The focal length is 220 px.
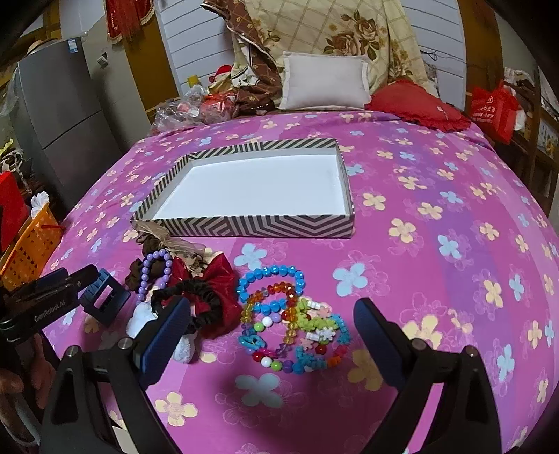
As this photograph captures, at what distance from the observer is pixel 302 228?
242mm

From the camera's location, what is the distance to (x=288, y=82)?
79.7cm

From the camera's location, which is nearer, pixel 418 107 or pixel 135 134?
pixel 418 107

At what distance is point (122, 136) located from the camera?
1.354m

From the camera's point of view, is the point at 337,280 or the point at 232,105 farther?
the point at 232,105

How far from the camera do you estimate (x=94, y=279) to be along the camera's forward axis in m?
0.169

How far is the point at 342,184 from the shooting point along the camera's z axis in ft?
0.998

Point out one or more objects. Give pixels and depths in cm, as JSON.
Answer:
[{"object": "red bow", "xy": [213, 279], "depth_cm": 20.7}, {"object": "black scrunchie", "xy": [211, 301], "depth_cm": 18.7}, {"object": "striped box", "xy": [244, 225], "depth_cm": 25.3}]

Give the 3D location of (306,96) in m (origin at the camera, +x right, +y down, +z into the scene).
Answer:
(0.158, -0.612, 0.764)

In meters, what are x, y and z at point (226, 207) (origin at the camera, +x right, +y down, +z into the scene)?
(-0.065, -0.048, 0.322)

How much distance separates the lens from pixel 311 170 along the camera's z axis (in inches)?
14.01

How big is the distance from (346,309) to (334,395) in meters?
0.082

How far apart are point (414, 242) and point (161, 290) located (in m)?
0.282

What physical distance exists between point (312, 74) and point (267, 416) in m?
1.095

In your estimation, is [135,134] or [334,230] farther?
[135,134]

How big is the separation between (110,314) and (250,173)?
0.331 metres

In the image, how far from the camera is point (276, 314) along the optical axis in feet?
0.615

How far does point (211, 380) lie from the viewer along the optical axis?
0.158m
